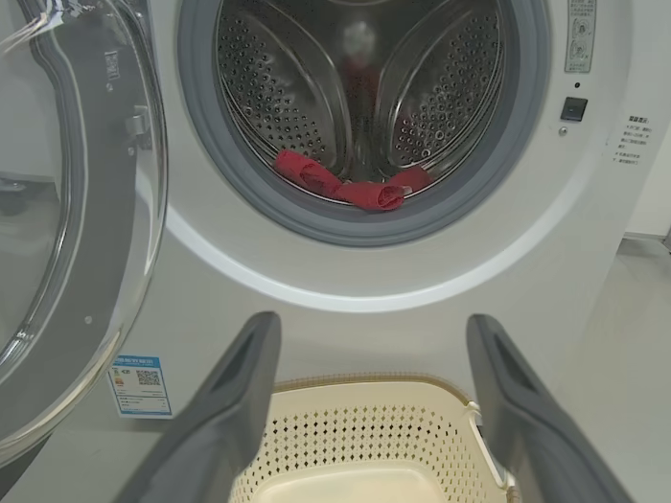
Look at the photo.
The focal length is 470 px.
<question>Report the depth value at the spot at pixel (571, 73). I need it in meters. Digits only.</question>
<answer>0.40</answer>
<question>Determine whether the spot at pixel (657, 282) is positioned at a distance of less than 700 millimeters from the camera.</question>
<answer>no</answer>
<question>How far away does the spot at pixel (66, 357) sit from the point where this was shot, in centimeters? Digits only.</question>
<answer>30</answer>
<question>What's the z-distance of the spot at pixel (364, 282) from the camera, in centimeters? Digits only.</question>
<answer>51</answer>
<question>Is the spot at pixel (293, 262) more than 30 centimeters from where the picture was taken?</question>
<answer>yes</answer>
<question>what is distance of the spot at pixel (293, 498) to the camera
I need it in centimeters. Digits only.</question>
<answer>54</answer>
